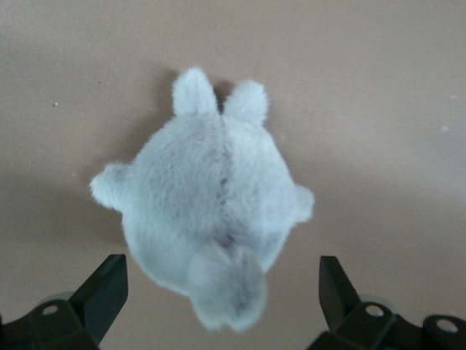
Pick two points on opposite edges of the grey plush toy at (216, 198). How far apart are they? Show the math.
Actual size ≈ 9.3 cm
Endpoints: (151, 278), (270, 135)
Apparent size = √((270 − 151)² + (278 − 135)²) = 186 px
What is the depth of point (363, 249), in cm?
25.0
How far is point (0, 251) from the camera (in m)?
0.18
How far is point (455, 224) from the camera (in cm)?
27.5
